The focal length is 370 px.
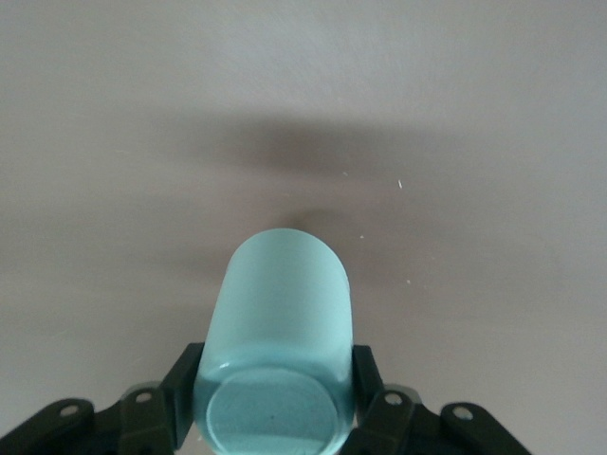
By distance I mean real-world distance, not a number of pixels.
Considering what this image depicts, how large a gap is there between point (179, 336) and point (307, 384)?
219 millimetres

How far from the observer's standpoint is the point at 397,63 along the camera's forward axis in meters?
0.236

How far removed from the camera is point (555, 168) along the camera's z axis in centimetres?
25.9

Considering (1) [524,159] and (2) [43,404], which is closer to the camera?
(1) [524,159]

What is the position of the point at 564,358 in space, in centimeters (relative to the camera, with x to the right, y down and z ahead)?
(22.7, 11.4, 31.8)

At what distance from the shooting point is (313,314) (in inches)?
5.77

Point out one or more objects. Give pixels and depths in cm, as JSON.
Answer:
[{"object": "pale mint green cup", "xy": [279, 323], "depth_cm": 13.6}]

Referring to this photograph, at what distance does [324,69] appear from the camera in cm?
23.7

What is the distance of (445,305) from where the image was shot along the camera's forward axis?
0.299 meters

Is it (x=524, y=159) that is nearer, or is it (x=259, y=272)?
(x=259, y=272)

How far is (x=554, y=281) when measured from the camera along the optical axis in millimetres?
291

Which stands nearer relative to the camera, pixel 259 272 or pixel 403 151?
pixel 259 272

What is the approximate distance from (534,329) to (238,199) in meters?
0.268

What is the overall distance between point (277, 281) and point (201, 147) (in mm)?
136

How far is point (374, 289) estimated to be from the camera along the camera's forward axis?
295 mm

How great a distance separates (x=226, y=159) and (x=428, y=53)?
0.151m

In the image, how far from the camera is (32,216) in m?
0.274

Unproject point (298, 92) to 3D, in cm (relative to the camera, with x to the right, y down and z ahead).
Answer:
(-0.5, -9.0, 24.2)
